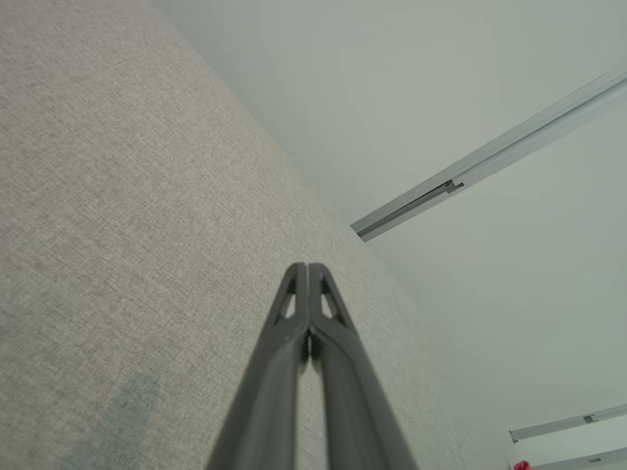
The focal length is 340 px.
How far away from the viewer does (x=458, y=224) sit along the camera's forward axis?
29.96 inches

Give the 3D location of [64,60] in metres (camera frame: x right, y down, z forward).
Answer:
(-0.146, -0.102, 0.198)

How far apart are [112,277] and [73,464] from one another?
7.4cm

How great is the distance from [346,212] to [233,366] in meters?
0.613

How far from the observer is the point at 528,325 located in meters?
0.873

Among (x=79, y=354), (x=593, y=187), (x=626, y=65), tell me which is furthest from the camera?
(x=593, y=187)

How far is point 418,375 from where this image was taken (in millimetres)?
360

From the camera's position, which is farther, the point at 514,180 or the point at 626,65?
the point at 514,180

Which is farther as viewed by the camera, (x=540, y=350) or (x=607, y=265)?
(x=540, y=350)

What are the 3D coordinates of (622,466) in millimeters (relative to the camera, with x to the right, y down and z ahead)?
(812, 606, 810)

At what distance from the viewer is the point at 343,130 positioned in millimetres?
665

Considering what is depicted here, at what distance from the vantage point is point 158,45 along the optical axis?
0.298 meters

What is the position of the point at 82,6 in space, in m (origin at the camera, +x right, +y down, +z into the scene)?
(-0.165, -0.163, 0.240)

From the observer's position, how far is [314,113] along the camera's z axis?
0.650 meters

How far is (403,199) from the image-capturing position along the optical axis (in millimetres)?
741

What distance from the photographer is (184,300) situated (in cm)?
17.6

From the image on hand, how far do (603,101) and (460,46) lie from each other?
27.8cm

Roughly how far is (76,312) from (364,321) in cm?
24.1

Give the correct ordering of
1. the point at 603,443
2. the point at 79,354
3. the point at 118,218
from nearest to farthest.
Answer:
the point at 79,354 < the point at 118,218 < the point at 603,443

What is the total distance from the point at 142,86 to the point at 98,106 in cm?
5.4

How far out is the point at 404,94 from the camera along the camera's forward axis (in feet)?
2.037

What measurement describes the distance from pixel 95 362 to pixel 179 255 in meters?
0.070

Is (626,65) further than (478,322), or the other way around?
(478,322)
